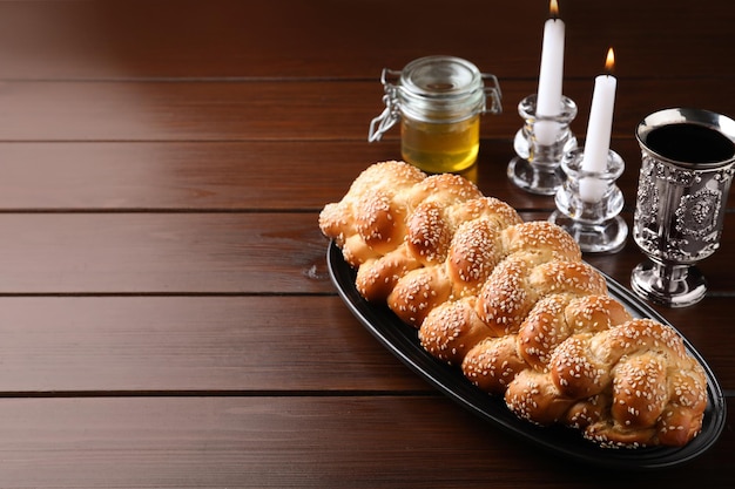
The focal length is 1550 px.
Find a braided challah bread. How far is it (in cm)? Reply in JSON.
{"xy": [513, 310], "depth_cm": 109.8}
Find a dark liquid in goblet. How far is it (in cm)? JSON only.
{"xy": [690, 143], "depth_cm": 117.2}
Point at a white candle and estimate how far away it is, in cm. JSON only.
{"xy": [599, 133], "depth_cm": 122.5}
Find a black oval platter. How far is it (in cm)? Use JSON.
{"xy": [496, 403], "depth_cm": 111.0}
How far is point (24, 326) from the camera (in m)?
1.224
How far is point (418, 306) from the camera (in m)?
1.153
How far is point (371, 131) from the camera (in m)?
1.408
